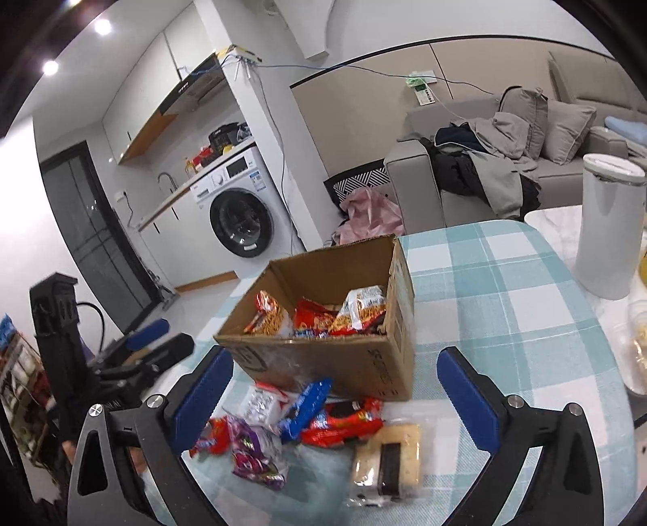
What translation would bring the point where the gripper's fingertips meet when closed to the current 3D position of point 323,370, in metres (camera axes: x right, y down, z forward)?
(-0.013, 0.051, 0.101)

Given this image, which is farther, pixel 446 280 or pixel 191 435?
pixel 446 280

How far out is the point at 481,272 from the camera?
0.349 m

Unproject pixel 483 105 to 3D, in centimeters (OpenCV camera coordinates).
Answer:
(113.3, -133.8, 129.3)

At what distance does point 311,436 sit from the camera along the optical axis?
18.6 centimetres

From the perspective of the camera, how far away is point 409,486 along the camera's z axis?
14.8 centimetres

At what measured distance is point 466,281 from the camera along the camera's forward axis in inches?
13.78

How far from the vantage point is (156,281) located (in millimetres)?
2403

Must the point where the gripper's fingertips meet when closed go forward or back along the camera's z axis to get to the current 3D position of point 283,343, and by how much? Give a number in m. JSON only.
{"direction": "forward", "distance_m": 0.091}

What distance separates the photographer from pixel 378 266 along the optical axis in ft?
1.102

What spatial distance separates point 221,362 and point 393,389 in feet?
0.586

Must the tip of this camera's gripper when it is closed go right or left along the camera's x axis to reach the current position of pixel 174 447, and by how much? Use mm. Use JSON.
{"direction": "left", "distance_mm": 49}

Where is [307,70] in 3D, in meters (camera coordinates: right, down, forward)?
(-0.227, -1.732, 1.498)

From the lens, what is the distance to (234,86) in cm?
112.8

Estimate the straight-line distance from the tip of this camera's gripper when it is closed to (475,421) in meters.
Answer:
0.080

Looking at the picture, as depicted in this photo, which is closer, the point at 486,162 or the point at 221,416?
the point at 221,416

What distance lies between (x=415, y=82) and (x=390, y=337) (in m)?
2.053

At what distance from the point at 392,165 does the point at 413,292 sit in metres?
0.985

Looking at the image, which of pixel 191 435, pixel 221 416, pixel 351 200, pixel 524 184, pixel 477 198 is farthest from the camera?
pixel 351 200

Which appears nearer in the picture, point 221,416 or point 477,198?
point 221,416

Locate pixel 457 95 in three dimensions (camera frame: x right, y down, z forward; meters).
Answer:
(0.973, -1.464, 1.387)

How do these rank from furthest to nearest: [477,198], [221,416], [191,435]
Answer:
[477,198]
[221,416]
[191,435]

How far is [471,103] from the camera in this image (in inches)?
52.12

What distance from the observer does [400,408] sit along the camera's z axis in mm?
233

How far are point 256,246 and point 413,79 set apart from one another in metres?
1.798

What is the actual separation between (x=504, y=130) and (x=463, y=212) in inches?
21.74

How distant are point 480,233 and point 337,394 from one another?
0.405 m
